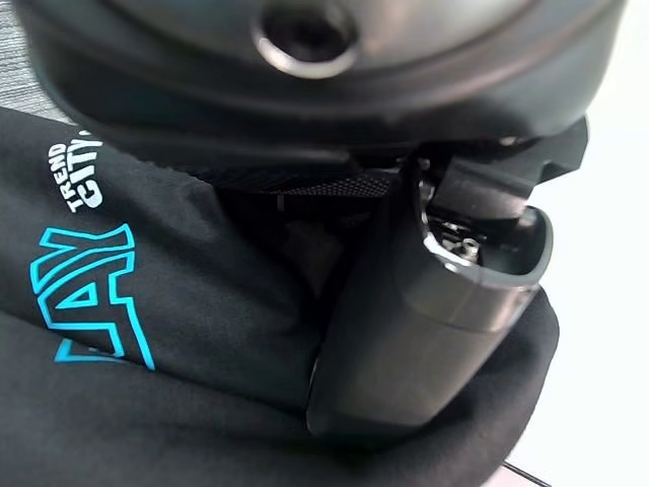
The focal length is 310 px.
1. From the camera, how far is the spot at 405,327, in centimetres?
About 7.1 cm
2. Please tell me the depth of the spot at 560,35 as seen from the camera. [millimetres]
About 43 mm
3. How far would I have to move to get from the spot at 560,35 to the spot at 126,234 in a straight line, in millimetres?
About 151 mm
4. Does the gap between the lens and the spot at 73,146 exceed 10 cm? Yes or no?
Yes
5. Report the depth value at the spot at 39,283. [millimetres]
About 122 mm
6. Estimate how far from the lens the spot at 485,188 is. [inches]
About 2.5 in
